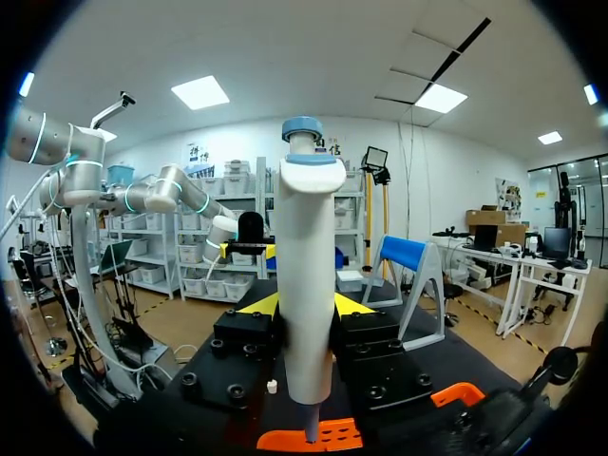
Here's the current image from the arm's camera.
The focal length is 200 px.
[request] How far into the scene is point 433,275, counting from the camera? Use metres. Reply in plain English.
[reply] Measured from the camera, point 433,275 is 0.375 metres away.
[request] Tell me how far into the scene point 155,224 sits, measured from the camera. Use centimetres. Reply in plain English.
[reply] The z-distance from the camera to point 155,224 is 216.9 centimetres.
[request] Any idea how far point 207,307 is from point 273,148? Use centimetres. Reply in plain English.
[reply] Point 207,307 and point 273,148 sit about 232.8 centimetres from each other.
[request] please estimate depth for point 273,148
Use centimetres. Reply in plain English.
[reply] Along the camera's viewing axis, point 273,148 is 271.4 centimetres out.
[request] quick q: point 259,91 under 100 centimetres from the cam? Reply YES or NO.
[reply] NO
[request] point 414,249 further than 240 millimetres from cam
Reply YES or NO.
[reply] YES
